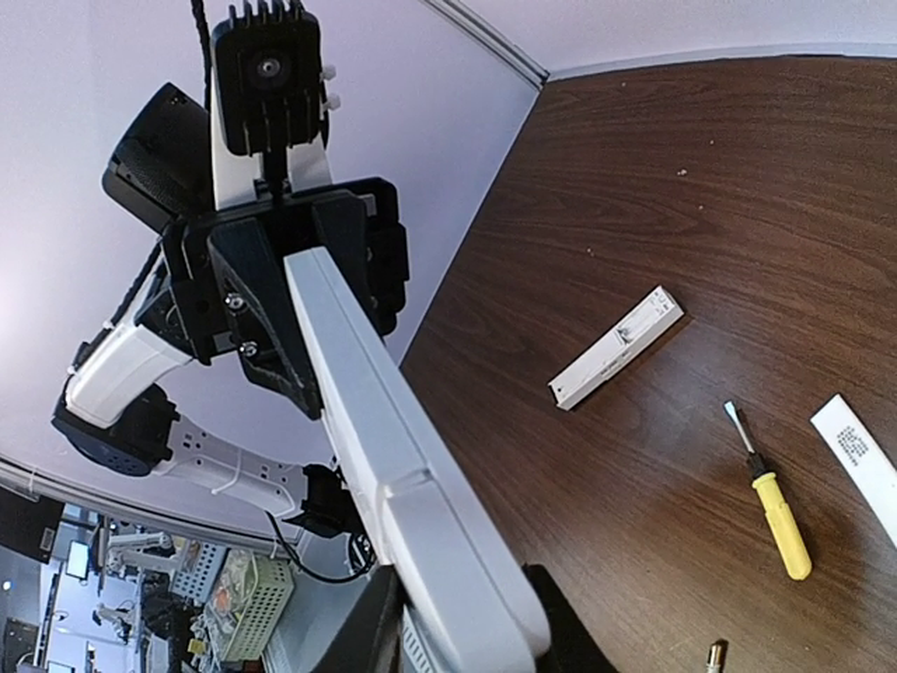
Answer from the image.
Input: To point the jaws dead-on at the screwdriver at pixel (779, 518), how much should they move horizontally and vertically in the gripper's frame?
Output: 8.8 inches right, 5.3 inches down
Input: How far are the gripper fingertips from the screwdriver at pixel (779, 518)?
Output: 11.4 inches
